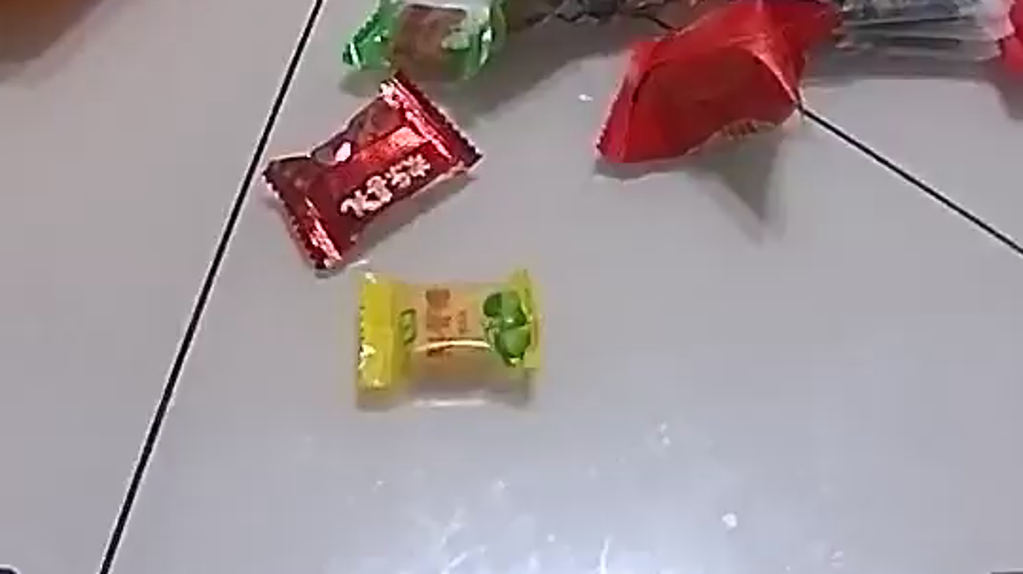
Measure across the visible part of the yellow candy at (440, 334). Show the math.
Physical size ≈ 4.6 cm
Edges: (356, 335), (538, 333)
Size in pixels = √((538 - 356)² + (335 - 333)²) = 182 px
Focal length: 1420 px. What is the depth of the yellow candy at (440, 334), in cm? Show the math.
Depth = focal length × physical size / size in pixels = 1420 × 4.6 / 182 = 35.9 cm
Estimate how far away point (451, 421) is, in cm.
35.2
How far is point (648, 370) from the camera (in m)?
0.364
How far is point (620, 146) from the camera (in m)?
0.401
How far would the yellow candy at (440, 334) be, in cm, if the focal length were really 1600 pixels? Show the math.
Depth = focal length × physical size / size in pixels = 1600 × 4.6 / 182 = 40.4 cm
